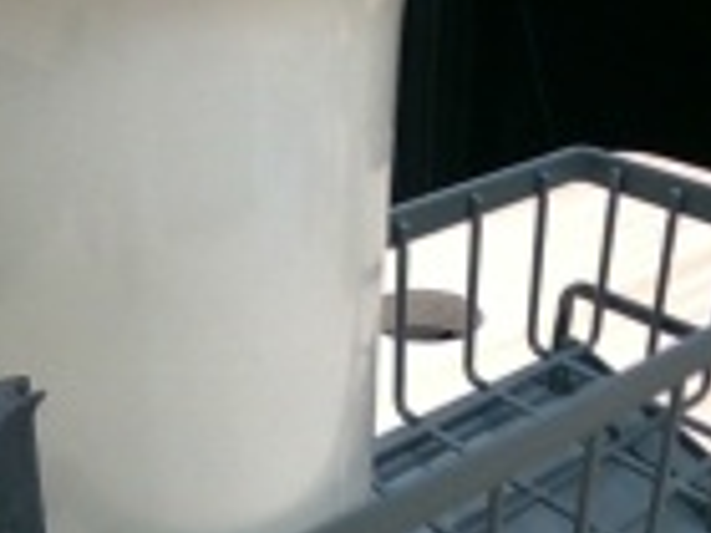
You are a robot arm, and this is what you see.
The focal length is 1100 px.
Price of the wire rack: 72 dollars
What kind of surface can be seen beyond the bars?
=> It is a bright, pale surface with a dark area behind it.
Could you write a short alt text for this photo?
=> A large off-white object fills the left side of a close-up, beside a dark grey wire rack.
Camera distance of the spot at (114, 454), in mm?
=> 142
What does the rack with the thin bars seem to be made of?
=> Coated metal wire
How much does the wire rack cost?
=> 72 dollars
